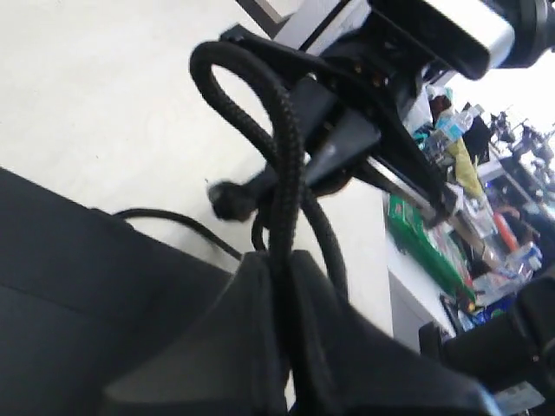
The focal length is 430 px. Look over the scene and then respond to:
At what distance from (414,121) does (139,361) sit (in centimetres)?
126.5

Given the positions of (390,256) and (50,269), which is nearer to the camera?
(50,269)

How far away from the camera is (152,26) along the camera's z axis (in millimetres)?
561

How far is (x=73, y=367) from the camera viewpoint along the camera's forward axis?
0.179 metres

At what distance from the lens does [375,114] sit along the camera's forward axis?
0.257 m

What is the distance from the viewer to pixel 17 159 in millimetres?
294

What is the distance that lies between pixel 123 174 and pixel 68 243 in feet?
0.501

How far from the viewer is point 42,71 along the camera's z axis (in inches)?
14.31

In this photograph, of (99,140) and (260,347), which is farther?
(99,140)

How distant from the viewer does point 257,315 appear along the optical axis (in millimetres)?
81

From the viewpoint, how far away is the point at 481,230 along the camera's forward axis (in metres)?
1.271

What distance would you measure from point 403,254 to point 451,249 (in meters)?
0.183

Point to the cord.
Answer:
[282, 172]

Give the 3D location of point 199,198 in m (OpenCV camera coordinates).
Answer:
(-0.073, 0.009, 0.411)

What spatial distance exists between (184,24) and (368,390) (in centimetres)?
66.1

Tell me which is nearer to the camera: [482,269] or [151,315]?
[151,315]

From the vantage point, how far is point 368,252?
2.019 feet

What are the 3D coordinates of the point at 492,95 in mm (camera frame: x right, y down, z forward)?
(1855, -793, 3683)
